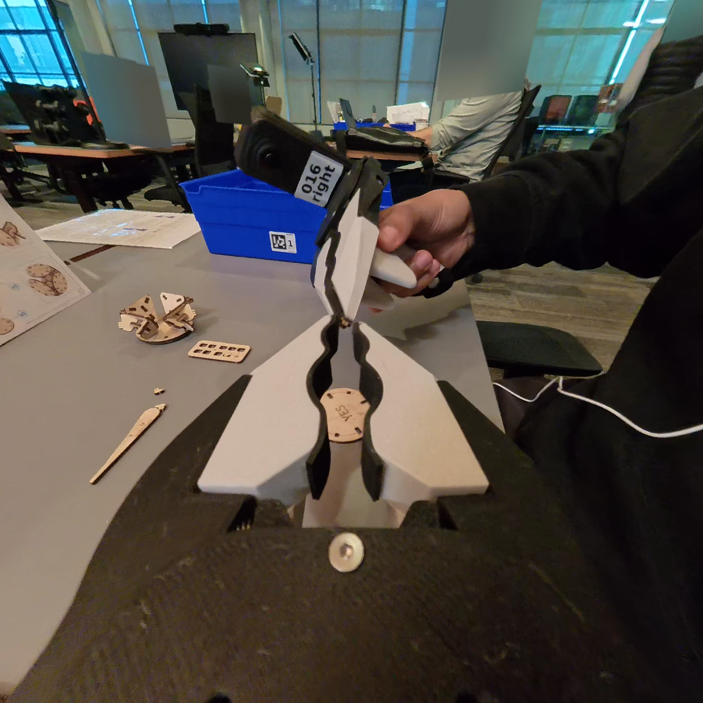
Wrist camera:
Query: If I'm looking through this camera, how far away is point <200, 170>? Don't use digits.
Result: One hundred eighty-eight centimetres.
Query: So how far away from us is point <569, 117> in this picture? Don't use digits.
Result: Four hundred forty-three centimetres.
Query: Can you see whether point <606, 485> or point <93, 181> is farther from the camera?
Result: Point <93, 181>.
